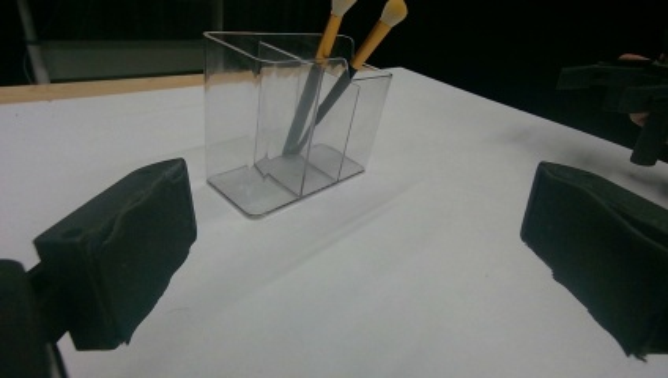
Is the surface at (155, 27) further away from the camera than the surface at (62, 118)? Answer: Yes
Estimate the camera's range to the holder at (284, 126). Answer: I'd estimate 20.0 cm.
Estimate how far from the lens the surface at (68, 196) is. Answer: I'd say 20.9 cm.
Can you tell how far the surface at (57, 90) is from the camera? Answer: About 37.3 cm from the camera.
